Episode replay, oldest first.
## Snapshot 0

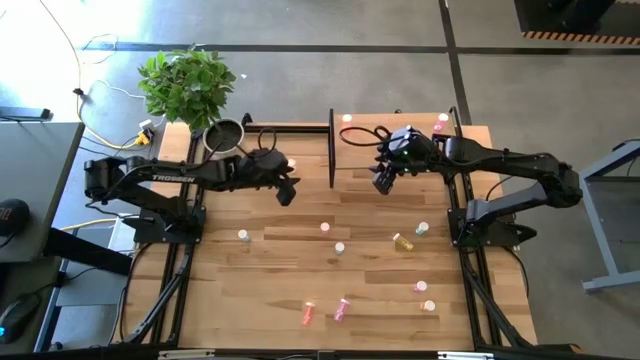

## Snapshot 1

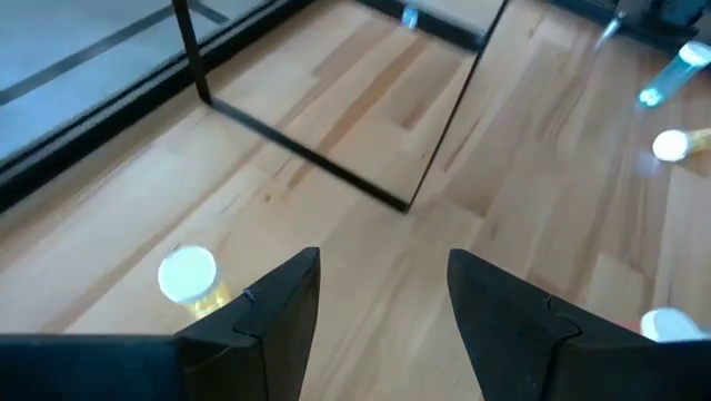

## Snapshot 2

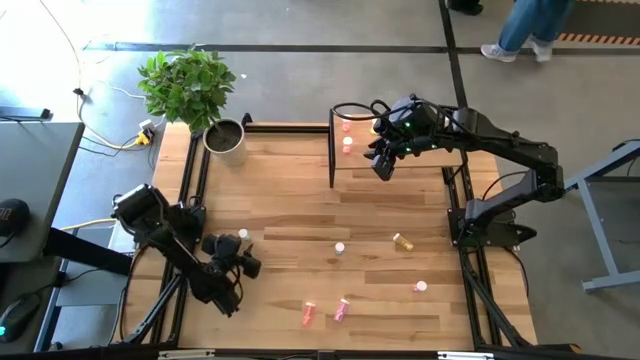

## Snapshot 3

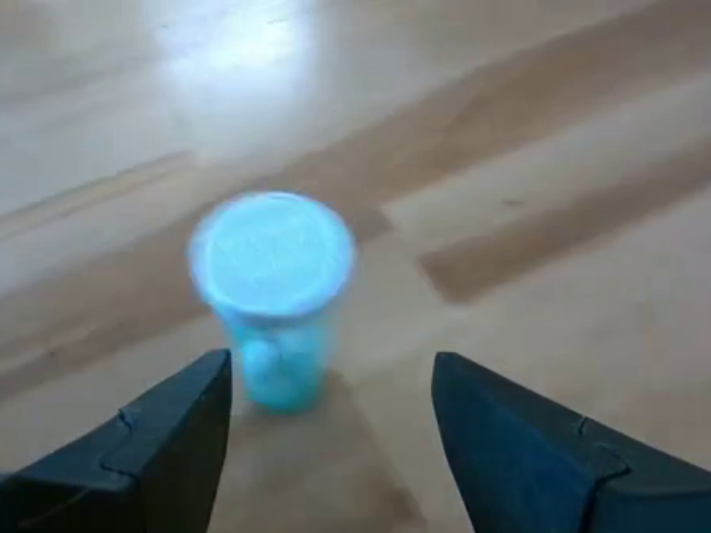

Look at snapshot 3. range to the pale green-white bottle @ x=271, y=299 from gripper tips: 2.8 centimetres
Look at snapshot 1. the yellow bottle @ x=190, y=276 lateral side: Left
